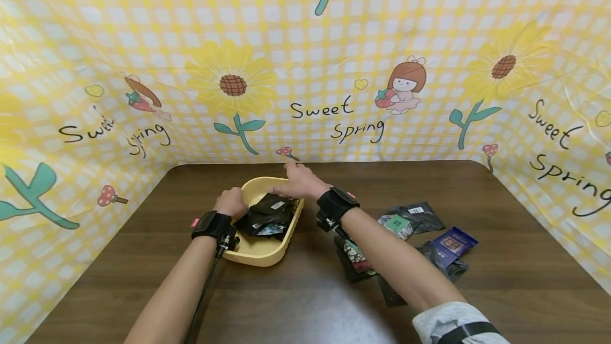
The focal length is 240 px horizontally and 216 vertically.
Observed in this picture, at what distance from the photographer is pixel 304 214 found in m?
0.61

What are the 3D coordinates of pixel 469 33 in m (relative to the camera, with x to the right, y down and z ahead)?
(0.338, -0.318, 0.492)

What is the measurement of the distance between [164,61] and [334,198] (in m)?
0.45

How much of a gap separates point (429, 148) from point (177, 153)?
79.0 centimetres

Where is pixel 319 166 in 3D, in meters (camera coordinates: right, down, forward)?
(0.047, -0.020, 0.790)

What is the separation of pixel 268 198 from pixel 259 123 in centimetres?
22.0

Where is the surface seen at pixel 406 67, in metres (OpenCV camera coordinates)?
(0.239, -0.275, 0.570)

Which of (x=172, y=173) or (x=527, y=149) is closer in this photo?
(x=527, y=149)

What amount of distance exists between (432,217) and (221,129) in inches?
23.21

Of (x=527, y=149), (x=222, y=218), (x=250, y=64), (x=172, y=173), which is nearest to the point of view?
(x=222, y=218)

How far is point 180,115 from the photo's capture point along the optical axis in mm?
602

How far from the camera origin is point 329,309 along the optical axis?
0.42 meters

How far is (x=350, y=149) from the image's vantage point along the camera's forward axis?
2.475ft

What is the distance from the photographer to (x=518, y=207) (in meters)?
0.58

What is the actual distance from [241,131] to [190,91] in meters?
0.16

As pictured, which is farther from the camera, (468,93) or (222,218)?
(468,93)

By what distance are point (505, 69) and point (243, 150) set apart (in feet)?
2.34

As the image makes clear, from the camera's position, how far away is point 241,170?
855 mm

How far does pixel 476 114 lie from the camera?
639mm

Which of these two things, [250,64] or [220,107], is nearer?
[250,64]

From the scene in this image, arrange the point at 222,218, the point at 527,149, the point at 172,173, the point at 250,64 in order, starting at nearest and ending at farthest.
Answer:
the point at 222,218 → the point at 250,64 → the point at 527,149 → the point at 172,173

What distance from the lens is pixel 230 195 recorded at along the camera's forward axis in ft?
1.76

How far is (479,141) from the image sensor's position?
0.71 meters
